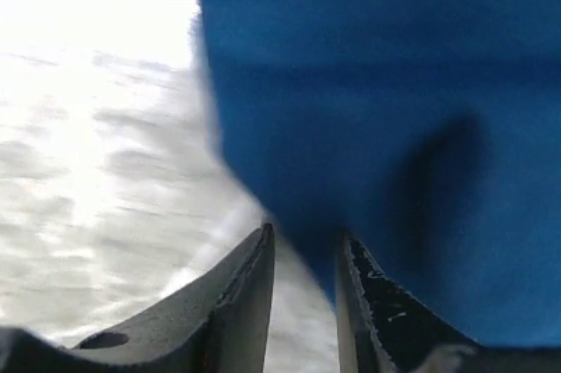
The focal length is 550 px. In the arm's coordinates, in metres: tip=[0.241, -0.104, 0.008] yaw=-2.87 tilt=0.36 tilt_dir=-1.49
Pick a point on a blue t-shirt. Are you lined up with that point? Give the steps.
Blue t-shirt: pixel (491, 49)
Spot straight below the gripper: (301, 234)
Error right in the image: about 0.044 m
Error up in the image: about 0.053 m
Image right, in the arm's axes = (cos(yaw), sin(yaw)) = (cos(-2.87), sin(-2.87)) = (-0.963, -0.268)
Image up, in the arm's axes = (-sin(yaw), cos(yaw)) = (0.268, -0.963)
Move = error right * image right + error up * image up = 0.044 * (-0.963, -0.268) + 0.053 * (0.268, -0.963) = (-0.028, -0.063) m
Goal = tip + move = (0.241, -0.104) + (-0.028, -0.063) = (0.213, -0.167) m
Distance to move = sqrt((-0.028)^2 + (-0.063)^2) = 0.069 m
Lined up (within 0.02 m)? 0.069 >= 0.02, so no
